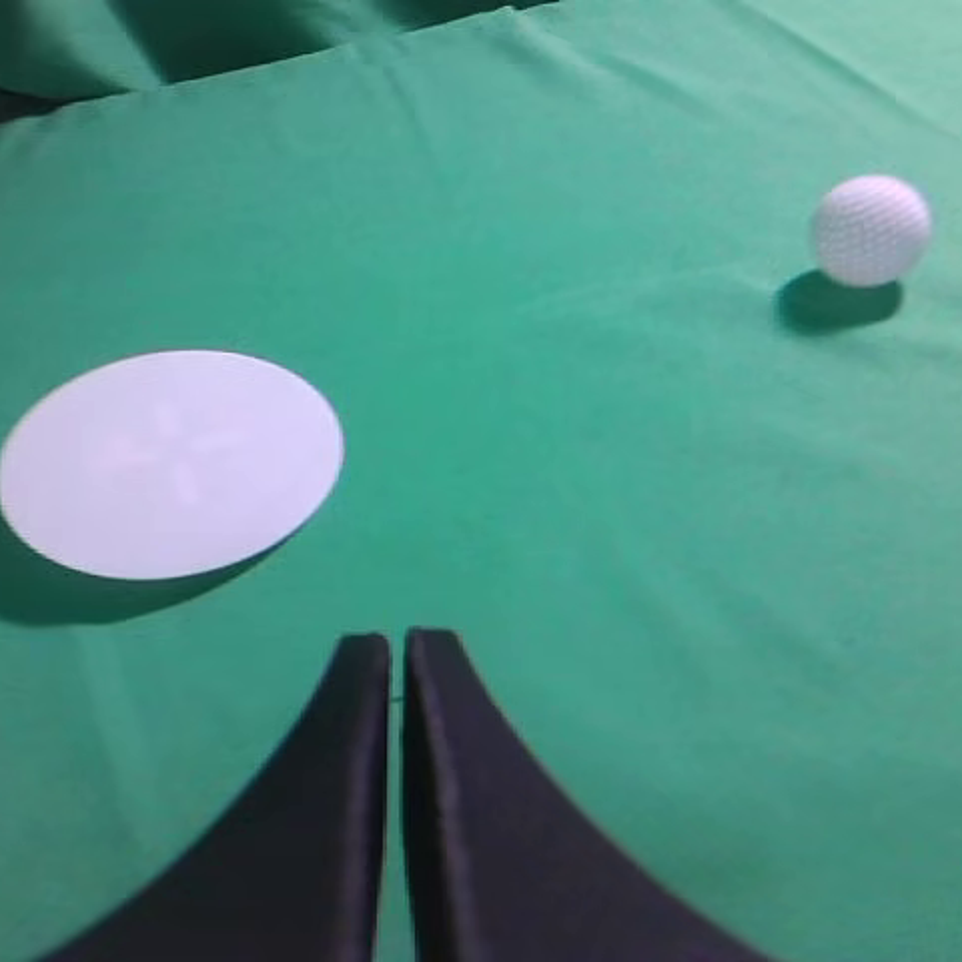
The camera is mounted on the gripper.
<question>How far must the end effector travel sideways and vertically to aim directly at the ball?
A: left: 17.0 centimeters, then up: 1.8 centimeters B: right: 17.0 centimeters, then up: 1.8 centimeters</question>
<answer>B</answer>
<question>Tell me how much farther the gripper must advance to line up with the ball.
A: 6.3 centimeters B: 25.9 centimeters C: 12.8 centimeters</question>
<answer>B</answer>
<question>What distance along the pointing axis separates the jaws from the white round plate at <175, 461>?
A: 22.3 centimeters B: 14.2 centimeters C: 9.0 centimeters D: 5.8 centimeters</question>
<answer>A</answer>
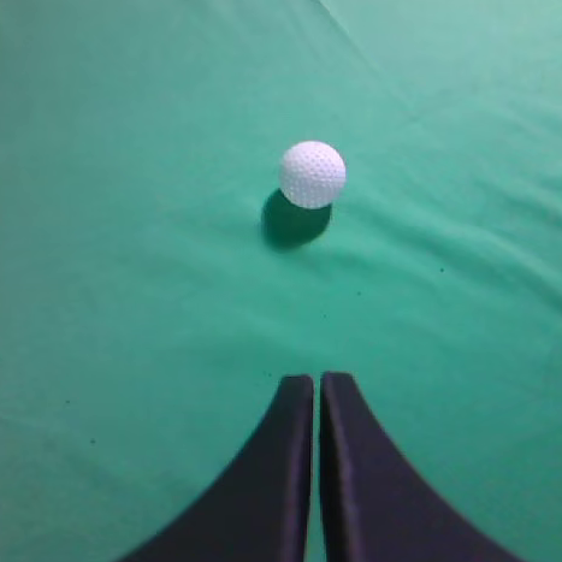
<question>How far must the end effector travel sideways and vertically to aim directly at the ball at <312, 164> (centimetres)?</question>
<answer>left: 0.3 centimeters, then up: 0.5 centimeters</answer>
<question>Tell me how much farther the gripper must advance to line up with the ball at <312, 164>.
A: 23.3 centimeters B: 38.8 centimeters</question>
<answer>A</answer>
